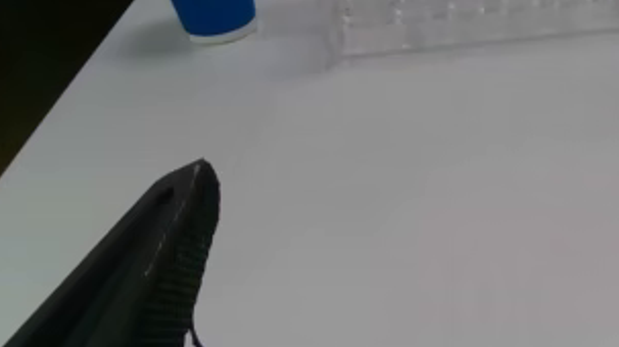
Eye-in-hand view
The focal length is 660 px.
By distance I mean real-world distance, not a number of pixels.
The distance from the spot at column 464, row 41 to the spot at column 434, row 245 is 20 cm.
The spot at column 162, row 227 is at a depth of 10 cm.
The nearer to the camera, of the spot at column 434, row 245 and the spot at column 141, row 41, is the spot at column 434, row 245.
